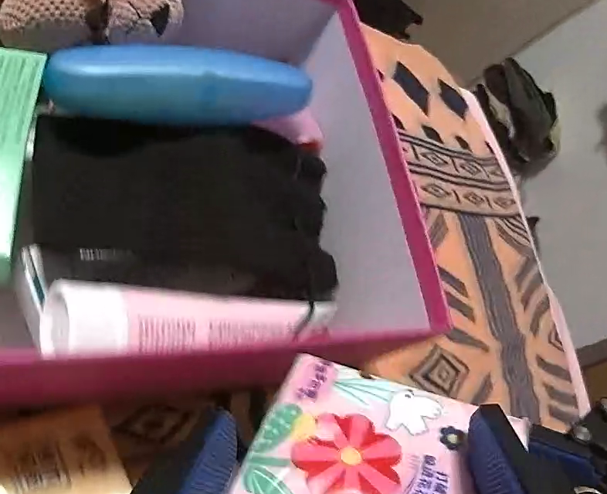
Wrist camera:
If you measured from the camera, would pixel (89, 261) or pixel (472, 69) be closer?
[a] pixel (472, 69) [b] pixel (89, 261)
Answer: [b]
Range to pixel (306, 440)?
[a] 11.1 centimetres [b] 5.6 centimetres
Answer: [a]
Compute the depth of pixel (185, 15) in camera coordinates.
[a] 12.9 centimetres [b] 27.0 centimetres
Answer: [b]
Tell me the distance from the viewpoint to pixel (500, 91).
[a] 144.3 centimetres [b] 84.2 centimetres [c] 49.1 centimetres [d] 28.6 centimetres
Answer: [a]
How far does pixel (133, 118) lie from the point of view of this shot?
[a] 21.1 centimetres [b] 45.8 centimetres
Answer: [a]
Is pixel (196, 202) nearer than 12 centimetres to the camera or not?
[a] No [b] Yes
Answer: [a]
